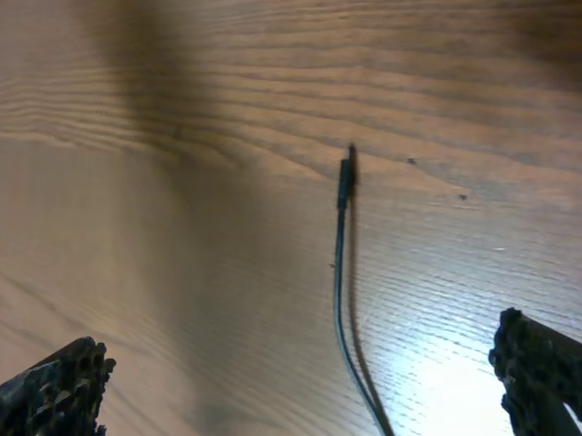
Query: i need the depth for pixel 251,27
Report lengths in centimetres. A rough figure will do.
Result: 27 centimeters.
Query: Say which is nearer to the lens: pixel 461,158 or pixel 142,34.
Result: Pixel 461,158.
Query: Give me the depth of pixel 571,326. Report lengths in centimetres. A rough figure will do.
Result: 19 centimeters.
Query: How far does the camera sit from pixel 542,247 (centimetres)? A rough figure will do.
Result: 19 centimeters.
